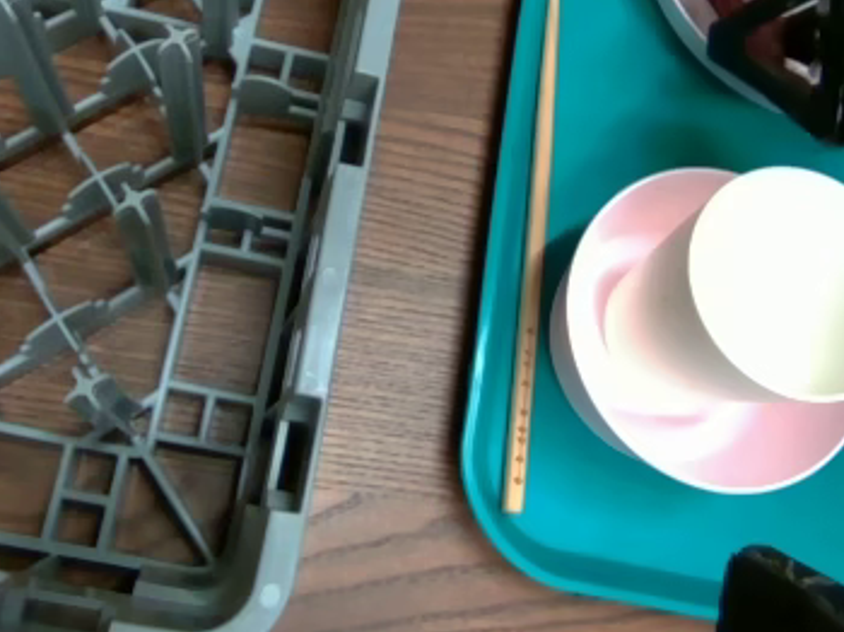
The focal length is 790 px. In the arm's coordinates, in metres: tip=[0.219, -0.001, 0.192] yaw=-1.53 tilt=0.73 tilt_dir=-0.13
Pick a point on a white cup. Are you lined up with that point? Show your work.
White cup: at (763, 309)
Spot straight below the gripper: (279, 541)
Gap right in the image ~ 0.147 m
Gap up in the image ~ 0.068 m
Image right, in the arm's axes = (cos(yaw), sin(yaw)) = (cos(-1.53), sin(-1.53)) = (0.041, -0.999)
Image up, in the arm's axes = (-sin(yaw), cos(yaw)) = (0.999, 0.041)
Move = gap right * image right + gap up * image up = 0.147 * (0.041, -0.999) + 0.068 * (0.999, 0.041) = (0.074, -0.144) m
Target = tip + move = (0.219, -0.001) + (0.074, -0.144) = (0.293, -0.145) m
Length of the move = sqrt(0.074**2 + (-0.144)**2) = 0.162 m
Lined up (within 0.02 m)? 0.162 >= 0.02, so no
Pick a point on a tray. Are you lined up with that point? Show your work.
Tray: at (618, 536)
Spot straight below the gripper: (279, 541)
Gap right in the image ~ 0.140 m
Gap up in the image ~ -0.002 m
Image right, in the arm's axes = (cos(yaw), sin(yaw)) = (cos(-1.53), sin(-1.53)) = (0.041, -0.999)
Image up, in the arm's axes = (-sin(yaw), cos(yaw)) = (0.999, 0.041)
Move = gap right * image right + gap up * image up = 0.140 * (0.041, -0.999) + (-0.002) * (0.999, 0.041) = (0.004, -0.140) m
Target = tip + move = (0.219, -0.001) + (0.004, -0.140) = (0.223, -0.141) m
Length of the move = sqrt(0.004**2 + (-0.140)**2) = 0.140 m
Lined up (within 0.02 m)? 0.140 >= 0.02, so no
